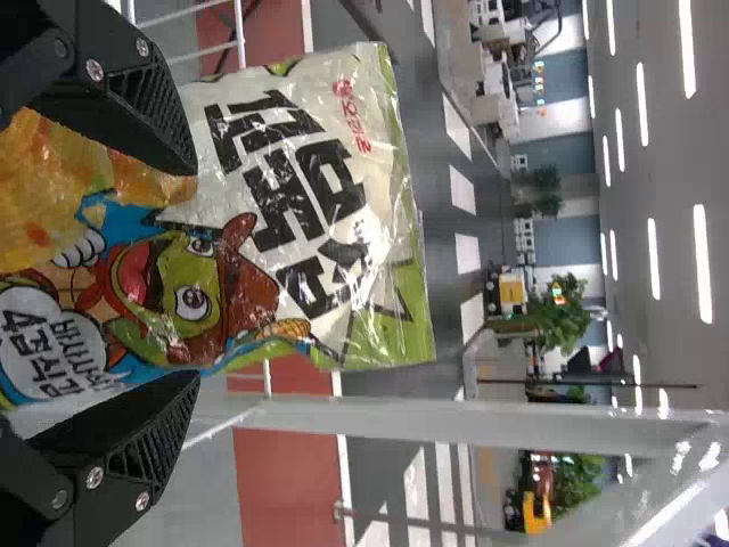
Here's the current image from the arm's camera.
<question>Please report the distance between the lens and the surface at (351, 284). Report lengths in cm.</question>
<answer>around 20.3 centimeters</answer>
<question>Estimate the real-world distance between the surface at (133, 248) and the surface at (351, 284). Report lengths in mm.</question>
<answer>around 90 millimeters</answer>
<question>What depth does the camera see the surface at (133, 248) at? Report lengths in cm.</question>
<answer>around 17.5 centimeters</answer>
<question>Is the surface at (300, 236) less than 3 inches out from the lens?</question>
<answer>no</answer>
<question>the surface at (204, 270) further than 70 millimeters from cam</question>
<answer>yes</answer>
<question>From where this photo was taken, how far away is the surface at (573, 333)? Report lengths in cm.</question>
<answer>around 652.5 centimeters</answer>
